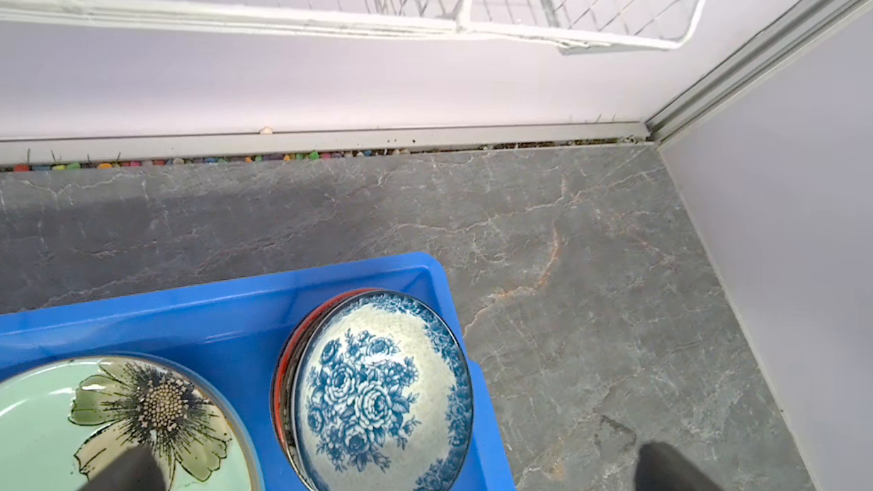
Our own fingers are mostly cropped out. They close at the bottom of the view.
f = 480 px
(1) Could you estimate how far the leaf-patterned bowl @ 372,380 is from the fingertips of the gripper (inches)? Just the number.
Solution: 9.3
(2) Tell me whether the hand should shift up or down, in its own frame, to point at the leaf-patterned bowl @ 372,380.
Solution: down
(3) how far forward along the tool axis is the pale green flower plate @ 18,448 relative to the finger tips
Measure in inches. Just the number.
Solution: 5.2
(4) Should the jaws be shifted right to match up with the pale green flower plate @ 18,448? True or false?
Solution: false
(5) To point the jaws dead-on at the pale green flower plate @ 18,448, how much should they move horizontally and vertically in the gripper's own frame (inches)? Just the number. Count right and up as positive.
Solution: -8.5, -6.3
